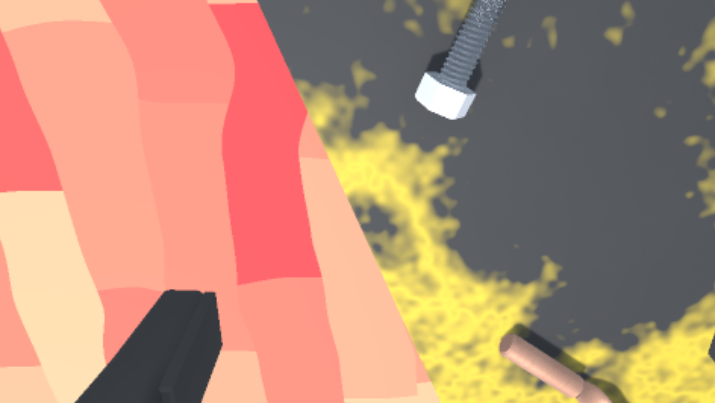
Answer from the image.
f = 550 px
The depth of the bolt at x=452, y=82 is 206 mm.
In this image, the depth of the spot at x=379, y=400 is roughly 300 mm.
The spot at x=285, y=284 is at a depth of 269 mm.
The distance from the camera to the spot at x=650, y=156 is 230 mm.
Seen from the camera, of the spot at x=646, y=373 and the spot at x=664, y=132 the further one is the spot at x=646, y=373.
